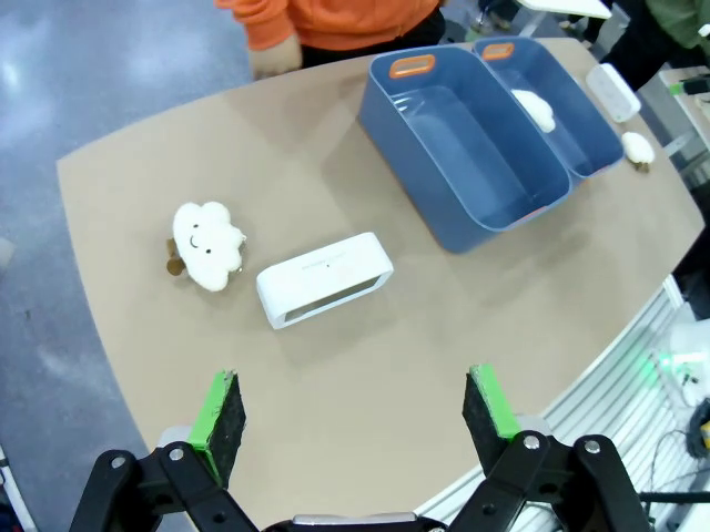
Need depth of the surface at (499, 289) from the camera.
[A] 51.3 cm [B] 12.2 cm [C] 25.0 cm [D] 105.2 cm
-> A
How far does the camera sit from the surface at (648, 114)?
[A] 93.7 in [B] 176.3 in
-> A
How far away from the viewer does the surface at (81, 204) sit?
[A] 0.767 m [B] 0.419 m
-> B
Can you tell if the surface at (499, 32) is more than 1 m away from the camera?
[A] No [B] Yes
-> B
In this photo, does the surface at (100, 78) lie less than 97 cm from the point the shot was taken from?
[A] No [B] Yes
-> A
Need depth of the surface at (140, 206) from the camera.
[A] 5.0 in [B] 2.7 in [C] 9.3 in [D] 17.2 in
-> D
